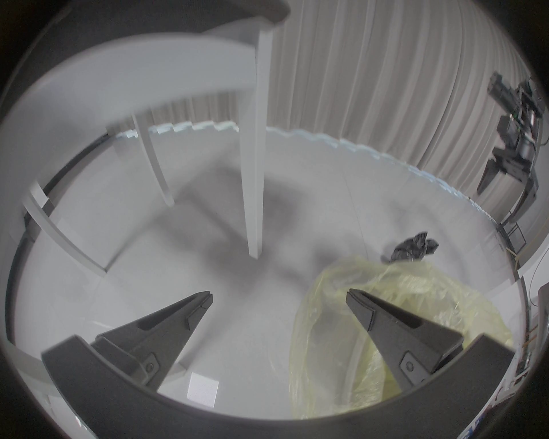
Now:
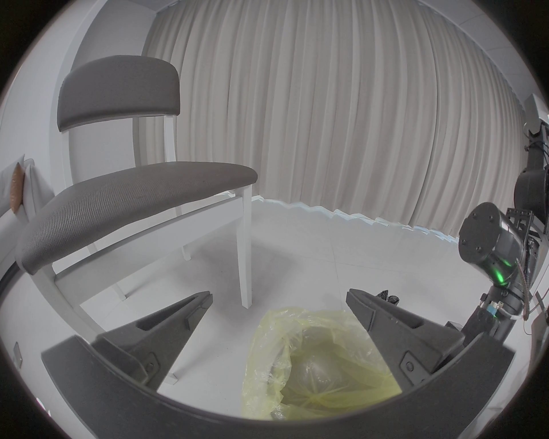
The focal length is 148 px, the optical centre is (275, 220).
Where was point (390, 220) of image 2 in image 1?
[397, 157]
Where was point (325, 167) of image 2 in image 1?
[331, 88]
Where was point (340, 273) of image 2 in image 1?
[358, 209]
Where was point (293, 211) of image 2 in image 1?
[292, 138]
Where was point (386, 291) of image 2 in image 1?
[423, 234]
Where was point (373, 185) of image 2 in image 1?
[385, 116]
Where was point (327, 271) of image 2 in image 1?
[343, 205]
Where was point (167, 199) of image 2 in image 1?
moved
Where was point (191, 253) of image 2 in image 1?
[175, 197]
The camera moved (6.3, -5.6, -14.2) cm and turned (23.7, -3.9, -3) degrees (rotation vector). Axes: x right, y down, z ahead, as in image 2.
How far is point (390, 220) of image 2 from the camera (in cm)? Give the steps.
Same point in image 1: (397, 157)
Lens distortion: too large to triangulate
Depth by eye ~ 119.8 cm
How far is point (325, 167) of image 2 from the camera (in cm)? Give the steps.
Same point in image 1: (331, 88)
Lens distortion: too large to triangulate
Depth by eye ~ 117.8 cm
